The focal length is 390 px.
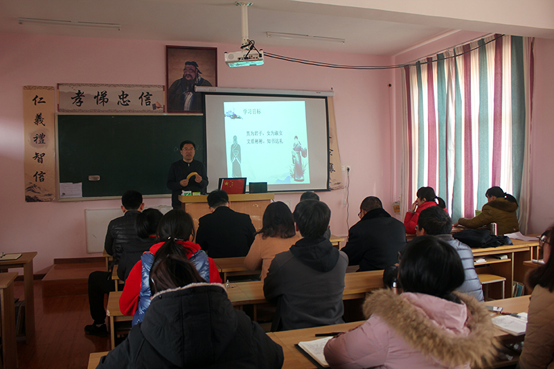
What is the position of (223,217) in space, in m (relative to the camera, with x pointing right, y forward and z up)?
(-0.47, 3.39, -0.28)

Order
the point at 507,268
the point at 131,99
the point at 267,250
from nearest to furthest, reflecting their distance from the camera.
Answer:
the point at 267,250, the point at 507,268, the point at 131,99

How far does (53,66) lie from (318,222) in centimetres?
487

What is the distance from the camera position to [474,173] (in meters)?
5.29

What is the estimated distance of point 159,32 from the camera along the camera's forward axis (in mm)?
5316

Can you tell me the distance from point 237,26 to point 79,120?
98.2 inches

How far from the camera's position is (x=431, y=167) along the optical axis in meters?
6.01

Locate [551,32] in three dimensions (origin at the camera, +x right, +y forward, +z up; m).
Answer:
(2.77, 3.91, 1.54)

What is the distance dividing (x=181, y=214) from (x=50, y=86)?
430 centimetres

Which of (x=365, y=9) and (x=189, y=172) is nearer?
(x=365, y=9)

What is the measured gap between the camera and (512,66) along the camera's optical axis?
466 centimetres

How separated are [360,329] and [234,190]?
339 cm

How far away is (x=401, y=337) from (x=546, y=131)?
14.2ft

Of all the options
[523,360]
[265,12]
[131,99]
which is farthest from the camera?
[131,99]

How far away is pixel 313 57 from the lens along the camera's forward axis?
6.37m

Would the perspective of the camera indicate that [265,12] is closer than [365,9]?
No

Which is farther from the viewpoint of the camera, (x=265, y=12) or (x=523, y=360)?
(x=265, y=12)

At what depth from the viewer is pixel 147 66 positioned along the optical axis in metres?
5.58

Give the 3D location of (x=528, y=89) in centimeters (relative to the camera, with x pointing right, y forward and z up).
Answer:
(293, 452, 111)

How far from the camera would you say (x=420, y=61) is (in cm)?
615

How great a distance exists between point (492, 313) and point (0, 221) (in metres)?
5.75

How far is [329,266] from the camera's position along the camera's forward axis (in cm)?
200

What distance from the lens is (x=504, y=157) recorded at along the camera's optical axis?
486 cm
